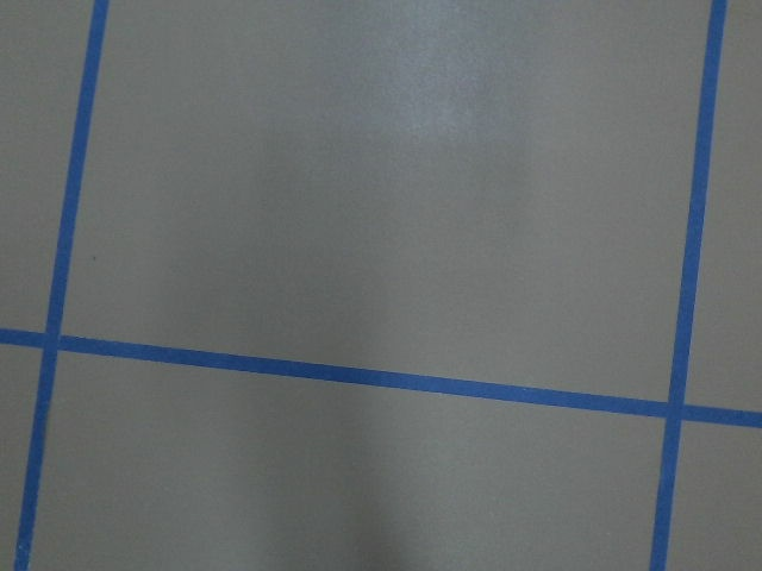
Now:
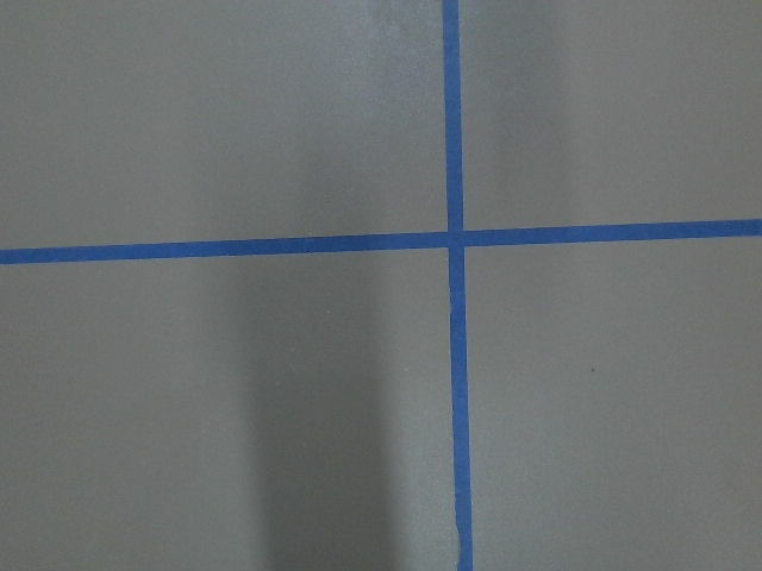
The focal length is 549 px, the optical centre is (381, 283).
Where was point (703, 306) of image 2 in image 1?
out of view
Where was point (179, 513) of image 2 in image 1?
out of view
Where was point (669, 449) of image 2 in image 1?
out of view
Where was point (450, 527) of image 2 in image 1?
out of view
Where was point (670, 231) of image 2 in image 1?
out of view
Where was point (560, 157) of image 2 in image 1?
out of view
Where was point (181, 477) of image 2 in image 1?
out of view
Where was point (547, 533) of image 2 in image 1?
out of view
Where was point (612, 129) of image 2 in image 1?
out of view
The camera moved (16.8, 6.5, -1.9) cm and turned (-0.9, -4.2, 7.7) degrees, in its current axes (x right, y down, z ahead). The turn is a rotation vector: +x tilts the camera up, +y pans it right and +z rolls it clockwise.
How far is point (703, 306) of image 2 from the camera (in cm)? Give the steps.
Match in image 1: out of view, so can't triangulate
Depth ≈ 33.8 cm
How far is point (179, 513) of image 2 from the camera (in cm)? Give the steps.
Match in image 1: out of view, so can't triangulate
Depth ≈ 36.7 cm
